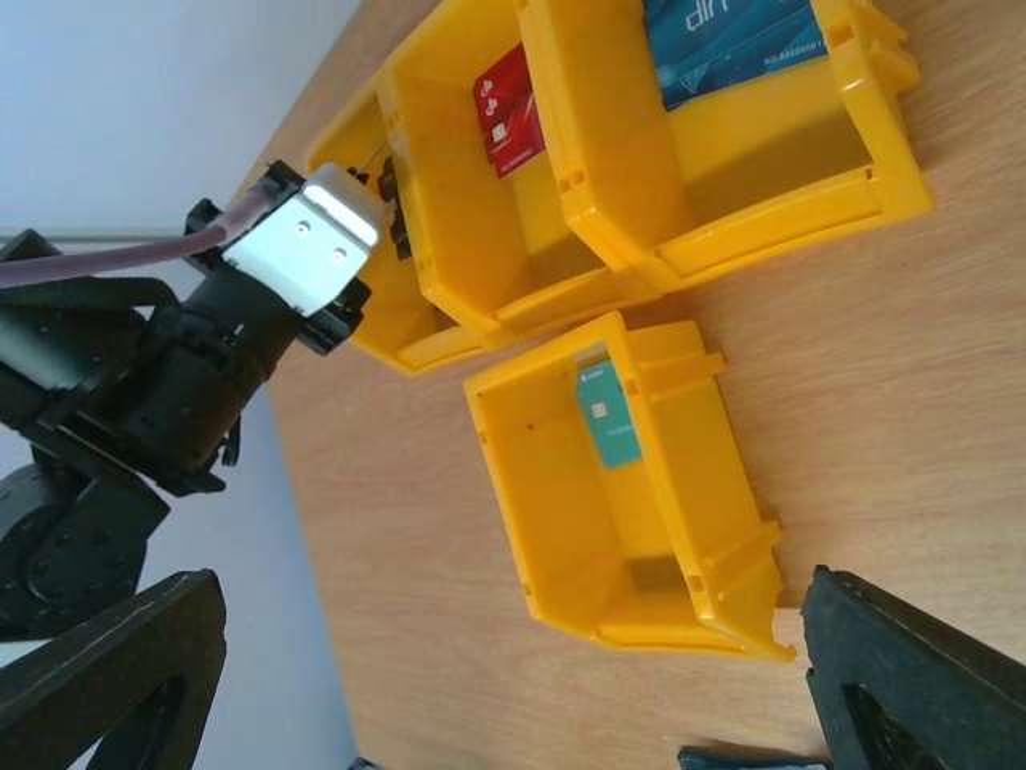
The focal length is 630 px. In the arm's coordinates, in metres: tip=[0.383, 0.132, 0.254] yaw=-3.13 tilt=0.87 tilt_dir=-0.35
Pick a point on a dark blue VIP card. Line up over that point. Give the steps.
Dark blue VIP card: at (710, 44)
Spot straight below the gripper: (955, 394)
Gap right in the picture ≈ -0.109 m
Gap up in the picture ≈ 0.155 m
Picture right, in the arm's axes = (cos(yaw), sin(yaw)) = (cos(-3.13), sin(-3.13)) = (-1.000, -0.012)
Picture up, in the arm's axes = (-sin(yaw), cos(yaw)) = (0.012, -1.000)
Move = gap right × picture right + gap up × picture up = -0.109 × (-1.000, -0.012) + 0.155 × (0.012, -1.000) = (0.111, -0.154) m
Target = tip + move = (0.383, 0.132) + (0.111, -0.154) = (0.494, -0.022) m
Distance to move = √(0.111² + (-0.154)²) = 0.190 m
Lined up already (within 0.02 m)? 0.190 ≥ 0.02, so no
